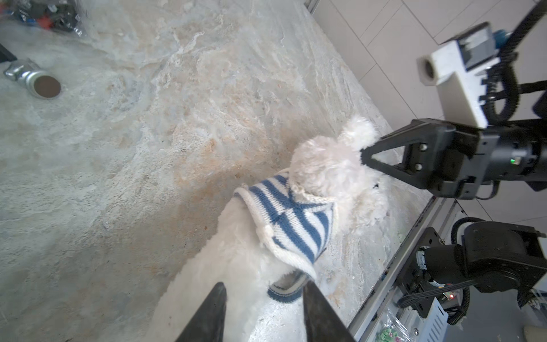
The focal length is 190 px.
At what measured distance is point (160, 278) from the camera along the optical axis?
0.207m

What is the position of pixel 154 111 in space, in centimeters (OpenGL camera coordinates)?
(-15.8, 9.5, -27.6)

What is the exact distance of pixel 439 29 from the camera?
1.594 feet

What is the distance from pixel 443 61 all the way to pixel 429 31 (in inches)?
19.19

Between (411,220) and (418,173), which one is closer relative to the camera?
(418,173)

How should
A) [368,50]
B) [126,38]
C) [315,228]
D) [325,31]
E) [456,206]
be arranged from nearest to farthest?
[315,228], [126,38], [456,206], [368,50], [325,31]

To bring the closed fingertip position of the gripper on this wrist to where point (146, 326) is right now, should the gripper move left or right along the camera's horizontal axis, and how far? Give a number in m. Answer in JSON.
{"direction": "left", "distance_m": 0.114}

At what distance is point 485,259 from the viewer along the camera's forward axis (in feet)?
0.924

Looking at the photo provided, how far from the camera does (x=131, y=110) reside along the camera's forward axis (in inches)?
10.35

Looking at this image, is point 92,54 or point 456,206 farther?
point 456,206

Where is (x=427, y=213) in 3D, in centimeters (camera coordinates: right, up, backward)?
(41.4, -7.3, -48.2)

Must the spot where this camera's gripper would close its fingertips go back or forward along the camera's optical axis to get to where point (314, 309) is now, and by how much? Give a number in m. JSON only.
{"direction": "back", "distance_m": 0.021}

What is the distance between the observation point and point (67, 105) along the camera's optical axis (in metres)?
0.232

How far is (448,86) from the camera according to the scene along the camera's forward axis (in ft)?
0.648

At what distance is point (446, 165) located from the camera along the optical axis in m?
0.203

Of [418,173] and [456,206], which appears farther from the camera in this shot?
[456,206]

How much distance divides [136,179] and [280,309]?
9.34 inches

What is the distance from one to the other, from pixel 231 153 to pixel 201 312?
249 mm

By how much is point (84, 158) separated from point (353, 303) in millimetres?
408

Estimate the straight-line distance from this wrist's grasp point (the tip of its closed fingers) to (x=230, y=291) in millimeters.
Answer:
53

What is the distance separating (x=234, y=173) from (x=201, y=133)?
7.7 centimetres

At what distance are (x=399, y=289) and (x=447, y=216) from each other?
12.44 inches

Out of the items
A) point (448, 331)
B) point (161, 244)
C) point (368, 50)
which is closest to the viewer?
point (161, 244)

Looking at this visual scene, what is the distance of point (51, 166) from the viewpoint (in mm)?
203

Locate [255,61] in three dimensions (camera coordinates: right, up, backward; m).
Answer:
(-0.020, 0.248, -0.420)

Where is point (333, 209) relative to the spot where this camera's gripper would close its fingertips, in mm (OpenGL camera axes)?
(72, 25, -102)

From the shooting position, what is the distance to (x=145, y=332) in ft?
0.609
